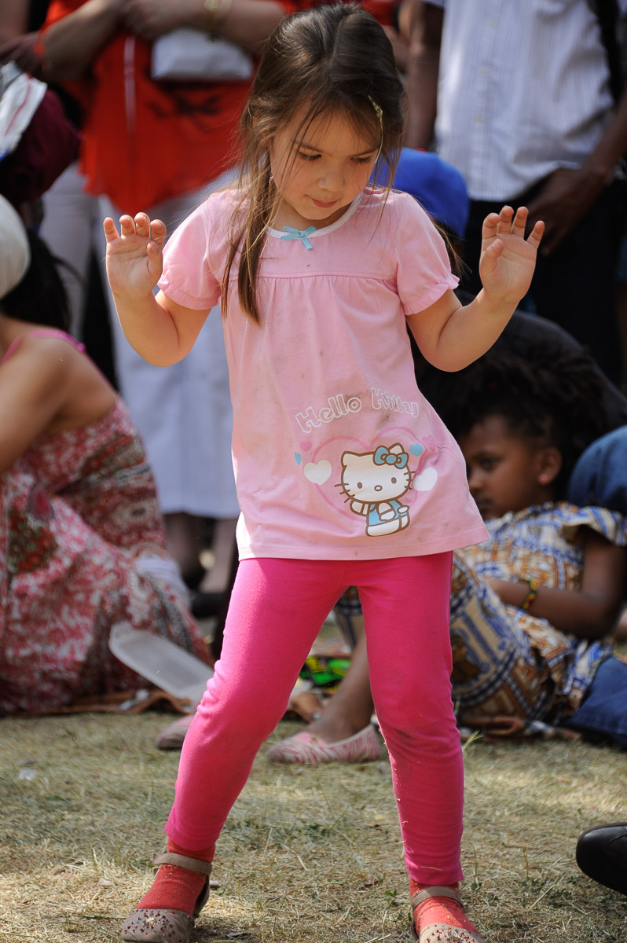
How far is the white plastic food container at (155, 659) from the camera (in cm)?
826.7
